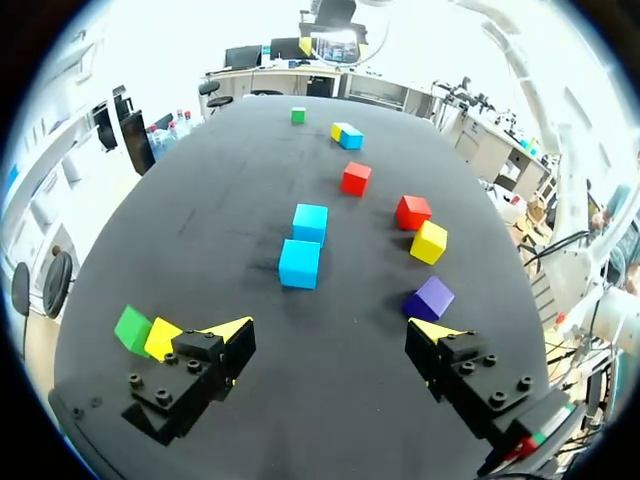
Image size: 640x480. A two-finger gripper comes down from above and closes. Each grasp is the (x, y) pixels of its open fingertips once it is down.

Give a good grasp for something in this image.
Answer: [[271, 267], [329, 273]]

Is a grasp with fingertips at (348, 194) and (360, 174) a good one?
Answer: Yes

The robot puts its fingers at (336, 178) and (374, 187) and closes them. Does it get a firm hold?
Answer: Yes

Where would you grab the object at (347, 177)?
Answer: [[337, 178], [373, 190]]

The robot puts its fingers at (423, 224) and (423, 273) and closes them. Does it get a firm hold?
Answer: No

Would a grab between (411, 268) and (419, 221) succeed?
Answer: No

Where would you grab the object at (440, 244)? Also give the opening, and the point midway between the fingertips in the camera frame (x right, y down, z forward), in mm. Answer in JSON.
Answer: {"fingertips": [[404, 236], [444, 257]], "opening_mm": 54, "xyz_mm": [107, 3, 220]}

